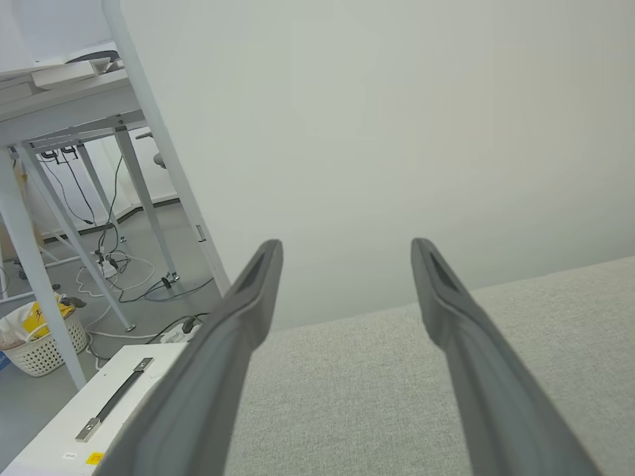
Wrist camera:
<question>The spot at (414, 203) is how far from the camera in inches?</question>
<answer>The z-distance from the camera to the spot at (414, 203) is 22.4 inches.</answer>
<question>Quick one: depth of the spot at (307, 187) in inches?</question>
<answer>The distance between the lens and the spot at (307, 187) is 22.3 inches.</answer>
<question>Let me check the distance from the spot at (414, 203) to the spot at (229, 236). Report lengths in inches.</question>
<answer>The distance from the spot at (414, 203) to the spot at (229, 236) is 13.7 inches.</answer>
